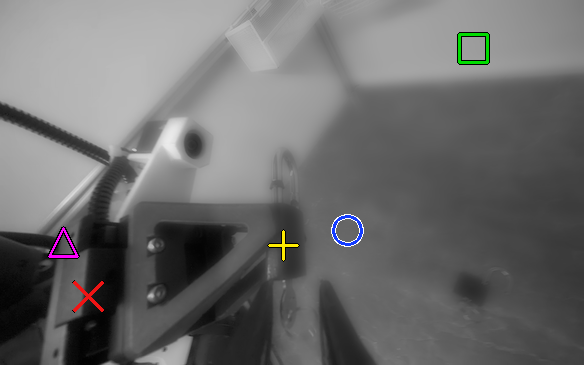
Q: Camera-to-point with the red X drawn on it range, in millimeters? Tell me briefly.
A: About 89mm.
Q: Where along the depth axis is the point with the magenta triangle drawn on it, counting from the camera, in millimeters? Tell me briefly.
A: About 100mm.
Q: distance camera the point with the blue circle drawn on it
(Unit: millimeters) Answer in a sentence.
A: That's 457mm.
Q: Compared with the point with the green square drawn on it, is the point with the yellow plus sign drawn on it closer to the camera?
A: yes
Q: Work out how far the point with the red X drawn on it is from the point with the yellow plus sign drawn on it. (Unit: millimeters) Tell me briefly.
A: About 87mm, straight-line.
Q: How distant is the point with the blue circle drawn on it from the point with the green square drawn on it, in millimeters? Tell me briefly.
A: Somewhere around 479mm.
